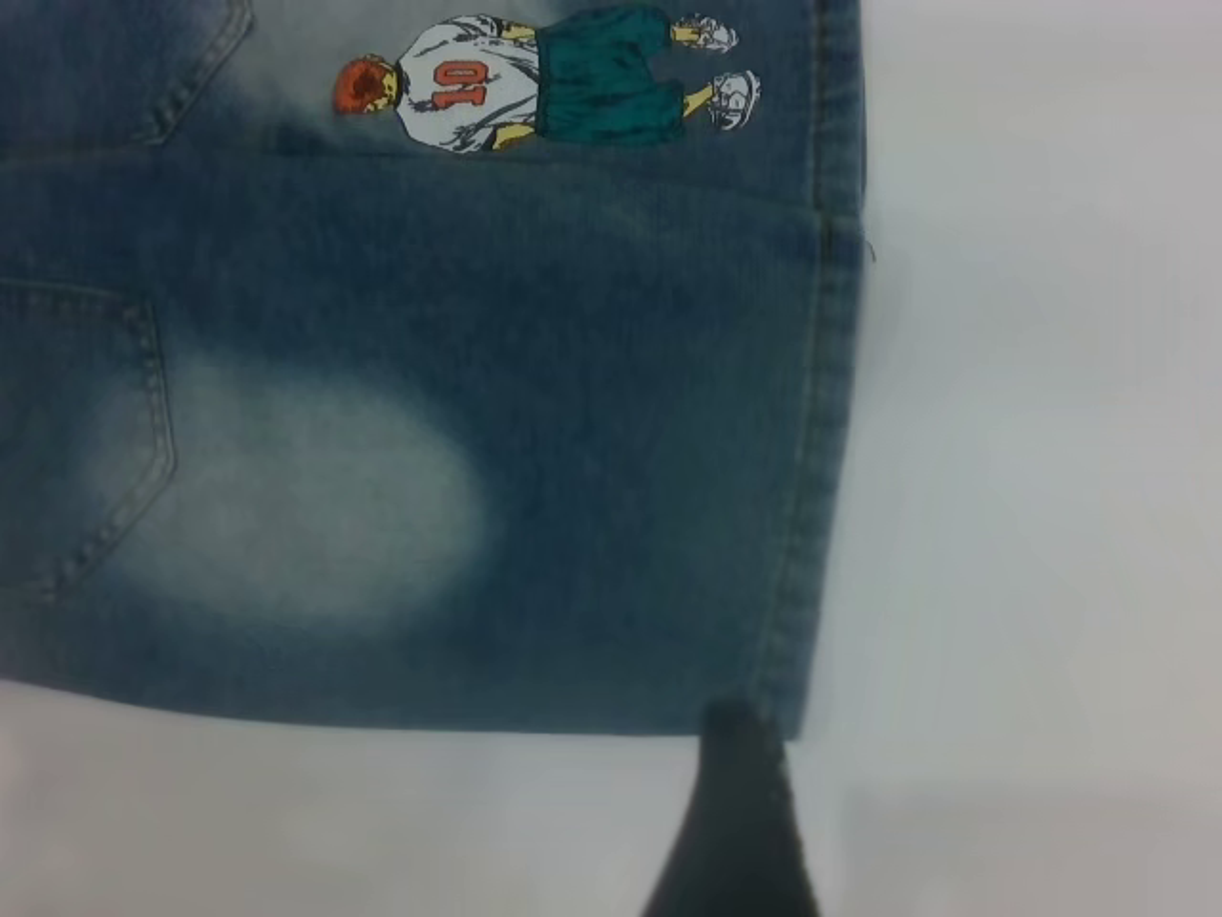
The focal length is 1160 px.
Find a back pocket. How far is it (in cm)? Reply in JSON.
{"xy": [86, 449], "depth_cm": 44.3}
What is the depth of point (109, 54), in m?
0.484
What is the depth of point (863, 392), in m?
0.418
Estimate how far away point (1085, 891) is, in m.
0.367
